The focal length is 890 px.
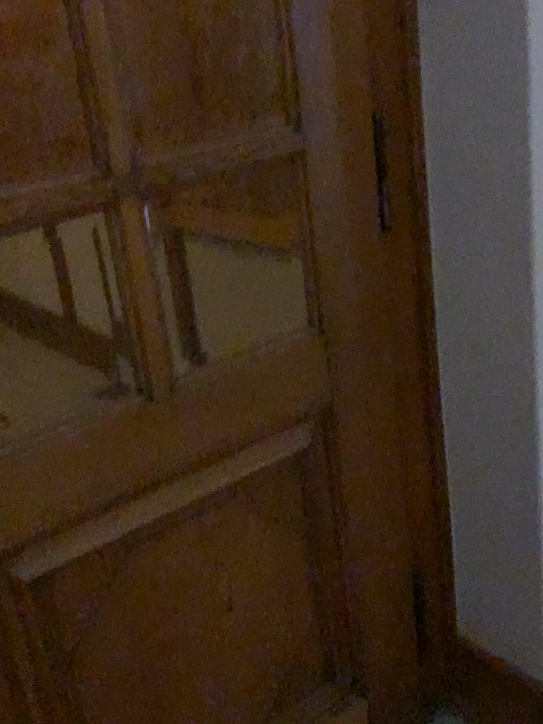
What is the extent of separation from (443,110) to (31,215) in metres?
0.81

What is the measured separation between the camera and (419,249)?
1.79m

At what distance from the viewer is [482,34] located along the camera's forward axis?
1531 mm

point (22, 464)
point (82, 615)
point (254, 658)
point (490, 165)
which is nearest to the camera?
point (22, 464)

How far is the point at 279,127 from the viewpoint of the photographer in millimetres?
2787

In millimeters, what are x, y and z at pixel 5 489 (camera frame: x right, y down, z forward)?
(-406, 195, 1363)

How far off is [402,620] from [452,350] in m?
0.63

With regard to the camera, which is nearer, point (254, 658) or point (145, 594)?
point (145, 594)

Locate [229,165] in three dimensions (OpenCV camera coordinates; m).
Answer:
(-0.14, -0.66, 2.98)

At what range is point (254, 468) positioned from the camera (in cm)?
166

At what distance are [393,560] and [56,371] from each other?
3288 millimetres

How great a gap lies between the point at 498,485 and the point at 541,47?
0.86 metres

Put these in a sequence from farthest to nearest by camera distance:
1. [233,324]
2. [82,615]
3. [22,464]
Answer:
[233,324] → [82,615] → [22,464]

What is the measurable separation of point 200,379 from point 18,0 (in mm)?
3458

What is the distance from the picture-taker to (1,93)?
15.3 feet

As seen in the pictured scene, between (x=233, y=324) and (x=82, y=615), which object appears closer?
(x=82, y=615)

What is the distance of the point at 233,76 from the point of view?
2.91 meters

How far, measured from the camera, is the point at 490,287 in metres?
1.70

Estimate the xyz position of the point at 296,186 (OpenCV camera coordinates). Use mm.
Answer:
(46, -316, 1592)

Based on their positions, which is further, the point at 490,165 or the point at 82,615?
the point at 490,165

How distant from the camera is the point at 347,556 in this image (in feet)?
6.13

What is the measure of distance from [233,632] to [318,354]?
1.82 feet

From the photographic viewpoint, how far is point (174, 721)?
1.69 m
